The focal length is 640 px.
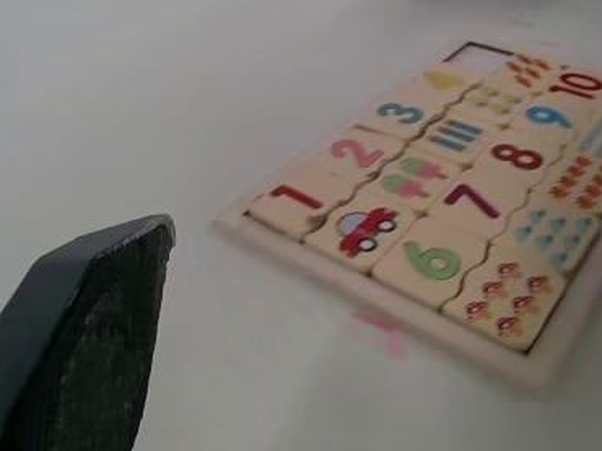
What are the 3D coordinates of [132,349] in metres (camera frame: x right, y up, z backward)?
(-0.021, -0.016, -0.084)

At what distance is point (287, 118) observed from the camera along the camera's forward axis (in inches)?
11.73

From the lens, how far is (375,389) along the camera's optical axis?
0.186 metres

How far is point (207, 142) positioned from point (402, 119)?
0.287 ft

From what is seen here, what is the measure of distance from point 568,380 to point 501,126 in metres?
0.129

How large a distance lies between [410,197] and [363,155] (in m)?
0.032

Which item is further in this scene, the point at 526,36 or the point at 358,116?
the point at 526,36

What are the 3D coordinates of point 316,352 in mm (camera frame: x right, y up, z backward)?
(5, -38, -197)

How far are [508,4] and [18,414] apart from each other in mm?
400

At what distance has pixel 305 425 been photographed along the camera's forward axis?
0.586 ft

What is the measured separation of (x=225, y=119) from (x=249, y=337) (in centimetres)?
12.9

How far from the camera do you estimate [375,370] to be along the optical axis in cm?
19.1

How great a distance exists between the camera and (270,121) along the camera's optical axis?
0.296m

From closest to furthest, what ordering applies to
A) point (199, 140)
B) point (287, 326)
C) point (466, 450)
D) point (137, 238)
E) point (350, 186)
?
1. point (137, 238)
2. point (466, 450)
3. point (287, 326)
4. point (350, 186)
5. point (199, 140)

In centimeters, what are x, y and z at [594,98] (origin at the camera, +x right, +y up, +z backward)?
(13.9, 6.0, -29.2)

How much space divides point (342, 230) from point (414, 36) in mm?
178

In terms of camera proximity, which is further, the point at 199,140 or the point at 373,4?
the point at 373,4

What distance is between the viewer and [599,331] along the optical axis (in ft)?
0.644

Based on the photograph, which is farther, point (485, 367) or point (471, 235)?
point (471, 235)

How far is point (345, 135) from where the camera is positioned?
277 mm

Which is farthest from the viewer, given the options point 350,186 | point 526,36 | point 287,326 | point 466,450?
point 526,36

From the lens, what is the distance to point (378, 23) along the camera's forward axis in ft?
1.229

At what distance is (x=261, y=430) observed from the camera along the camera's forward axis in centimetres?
17.8
